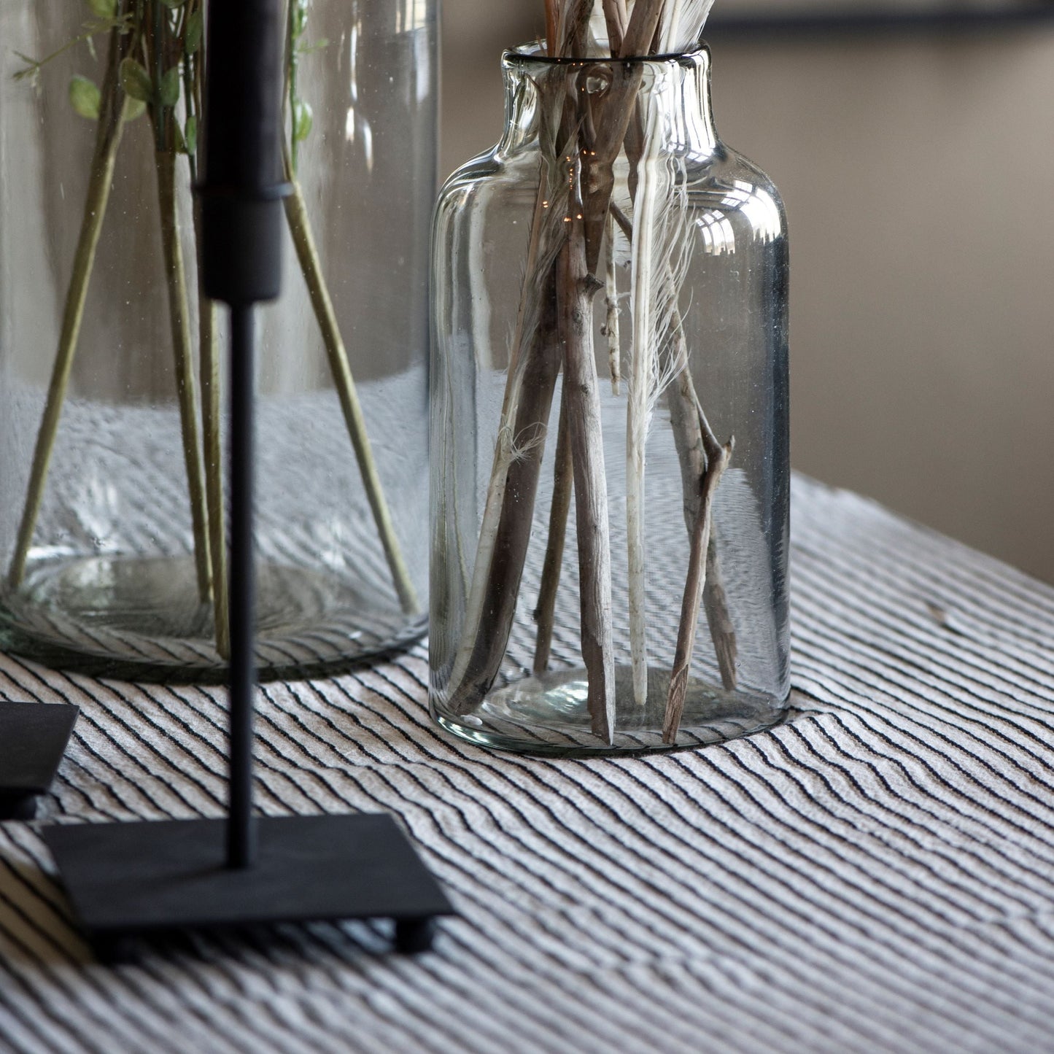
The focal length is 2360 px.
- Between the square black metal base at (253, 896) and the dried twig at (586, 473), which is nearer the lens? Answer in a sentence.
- When the dried twig at (586, 473) and the square black metal base at (253, 896) are compared by distance to the camera, the closer is the square black metal base.
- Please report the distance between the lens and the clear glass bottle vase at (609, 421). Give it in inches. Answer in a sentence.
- From where the picture was taken, the clear glass bottle vase at (609, 421) is about 26.4 inches away.
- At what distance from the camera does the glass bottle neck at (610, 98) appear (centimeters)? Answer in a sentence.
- The depth of the glass bottle neck at (610, 98) is 65.7 centimeters.
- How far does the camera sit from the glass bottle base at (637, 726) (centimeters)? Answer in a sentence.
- The estimated depth of the glass bottle base at (637, 726) from the camera is 68.6 centimeters.
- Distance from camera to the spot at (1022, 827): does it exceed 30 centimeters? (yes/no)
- Yes.
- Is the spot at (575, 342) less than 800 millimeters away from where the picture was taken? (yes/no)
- Yes.
